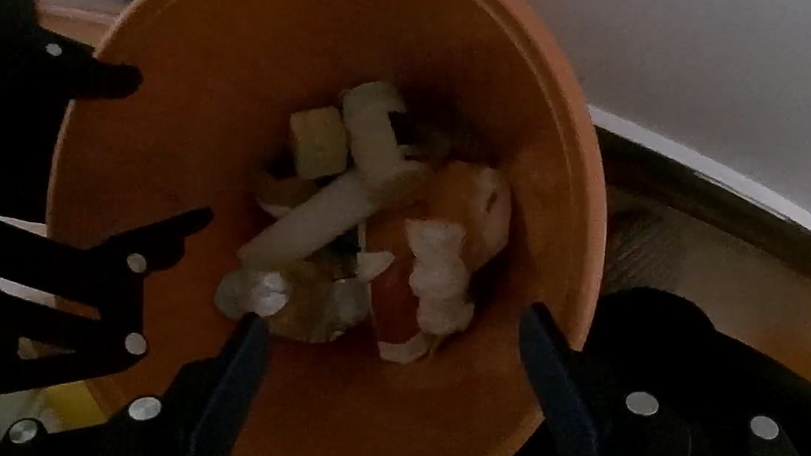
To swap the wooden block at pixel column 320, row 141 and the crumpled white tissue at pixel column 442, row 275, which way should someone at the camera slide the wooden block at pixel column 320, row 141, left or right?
right
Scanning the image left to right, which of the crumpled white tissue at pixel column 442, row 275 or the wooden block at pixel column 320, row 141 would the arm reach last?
the crumpled white tissue
